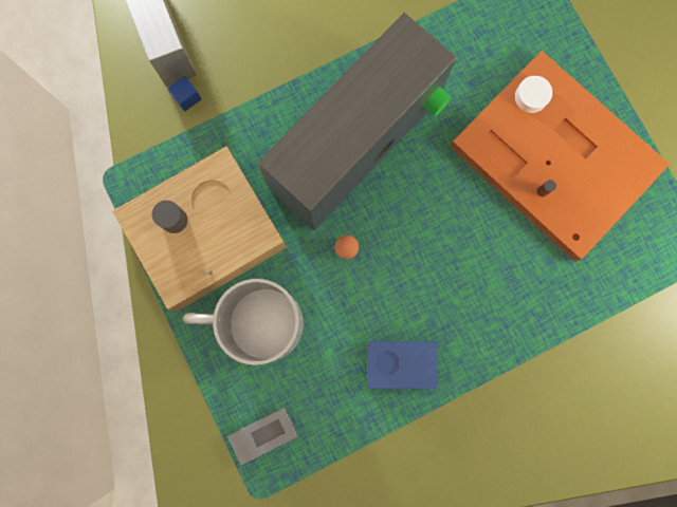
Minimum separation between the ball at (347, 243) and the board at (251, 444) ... 17 cm
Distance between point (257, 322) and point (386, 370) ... 15 cm
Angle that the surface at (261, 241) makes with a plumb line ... 90°
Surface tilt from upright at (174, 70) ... 0°
